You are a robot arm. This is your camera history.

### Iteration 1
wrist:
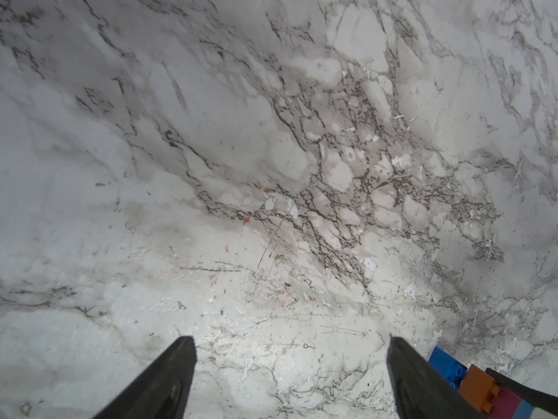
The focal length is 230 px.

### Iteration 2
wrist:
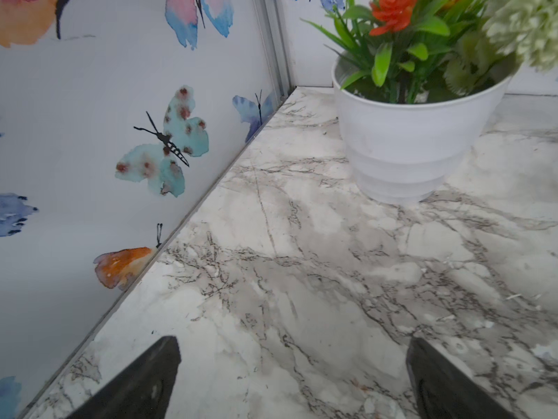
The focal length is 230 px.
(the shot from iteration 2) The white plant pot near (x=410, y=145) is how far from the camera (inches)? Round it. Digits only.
7
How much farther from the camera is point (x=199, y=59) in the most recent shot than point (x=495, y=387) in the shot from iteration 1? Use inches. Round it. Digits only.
6
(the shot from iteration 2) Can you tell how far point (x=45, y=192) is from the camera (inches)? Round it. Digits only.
9
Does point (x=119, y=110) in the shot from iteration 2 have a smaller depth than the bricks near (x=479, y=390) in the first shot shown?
No.
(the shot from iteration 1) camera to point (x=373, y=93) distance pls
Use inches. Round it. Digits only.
7
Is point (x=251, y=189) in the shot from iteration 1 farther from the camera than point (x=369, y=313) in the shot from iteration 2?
No.
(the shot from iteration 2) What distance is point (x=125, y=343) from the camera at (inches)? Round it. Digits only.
9
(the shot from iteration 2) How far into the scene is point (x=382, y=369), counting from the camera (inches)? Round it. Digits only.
7
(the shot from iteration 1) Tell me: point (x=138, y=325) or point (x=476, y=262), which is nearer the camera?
point (x=138, y=325)
